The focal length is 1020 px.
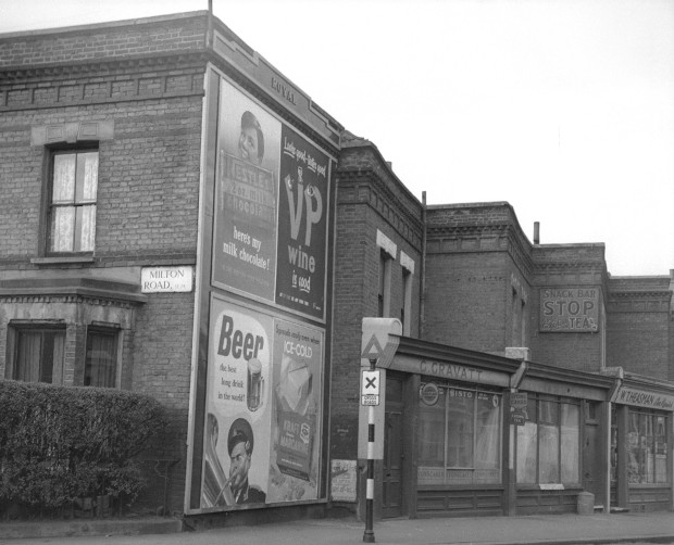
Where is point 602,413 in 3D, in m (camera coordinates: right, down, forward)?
(7.57, 4.01, 28.94)

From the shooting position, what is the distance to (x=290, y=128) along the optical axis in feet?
65.1

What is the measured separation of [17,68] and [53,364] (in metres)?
5.31

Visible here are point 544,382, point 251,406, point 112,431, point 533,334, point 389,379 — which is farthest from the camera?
point 533,334

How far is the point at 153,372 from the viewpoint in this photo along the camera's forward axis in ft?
54.5

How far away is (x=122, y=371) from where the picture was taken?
16.7m

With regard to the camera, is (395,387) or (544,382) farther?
(544,382)

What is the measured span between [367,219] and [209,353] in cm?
625

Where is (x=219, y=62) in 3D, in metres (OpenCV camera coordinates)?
(-1.99, -3.54, 17.12)

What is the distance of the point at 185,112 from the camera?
1697 cm

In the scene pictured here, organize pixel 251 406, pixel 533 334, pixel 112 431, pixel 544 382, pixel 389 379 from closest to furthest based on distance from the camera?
pixel 112 431 < pixel 251 406 < pixel 389 379 < pixel 544 382 < pixel 533 334

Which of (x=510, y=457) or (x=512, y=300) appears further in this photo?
(x=512, y=300)

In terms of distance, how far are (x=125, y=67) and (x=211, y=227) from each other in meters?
3.15

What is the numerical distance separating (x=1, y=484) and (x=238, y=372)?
4.58 metres

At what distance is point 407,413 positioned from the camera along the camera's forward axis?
21609 millimetres

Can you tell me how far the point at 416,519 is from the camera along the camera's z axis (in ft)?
70.0

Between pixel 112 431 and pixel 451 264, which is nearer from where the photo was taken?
pixel 112 431

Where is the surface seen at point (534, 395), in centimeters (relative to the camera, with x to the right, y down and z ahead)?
(504, 315, 2595)

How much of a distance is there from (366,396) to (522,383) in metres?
9.58

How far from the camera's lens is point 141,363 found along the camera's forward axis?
1678 centimetres

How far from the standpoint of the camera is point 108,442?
1522 cm

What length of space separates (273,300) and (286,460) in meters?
3.08

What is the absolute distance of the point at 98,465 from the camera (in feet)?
50.2
